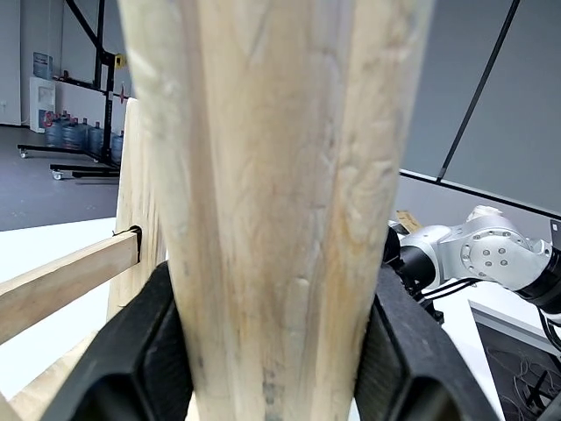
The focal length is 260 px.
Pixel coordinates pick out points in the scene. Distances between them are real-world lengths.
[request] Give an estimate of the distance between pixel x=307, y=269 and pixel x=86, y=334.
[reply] It comes to 320 millimeters.
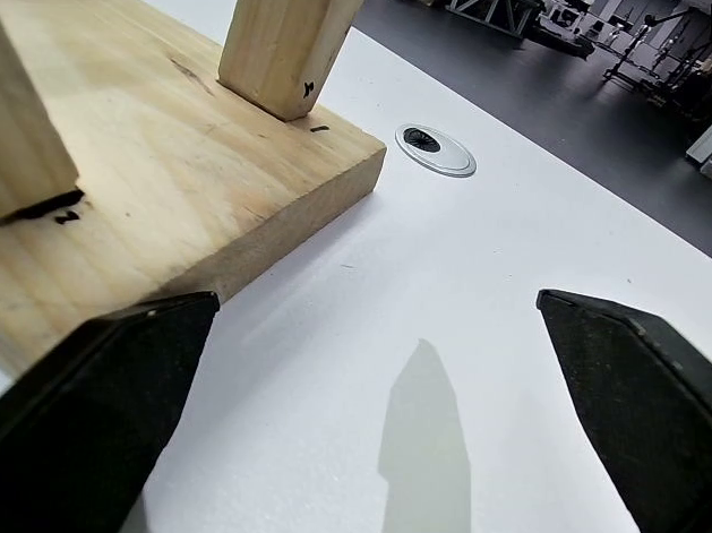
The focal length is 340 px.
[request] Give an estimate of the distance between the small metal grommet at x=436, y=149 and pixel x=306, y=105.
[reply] It comes to 109 millimeters.
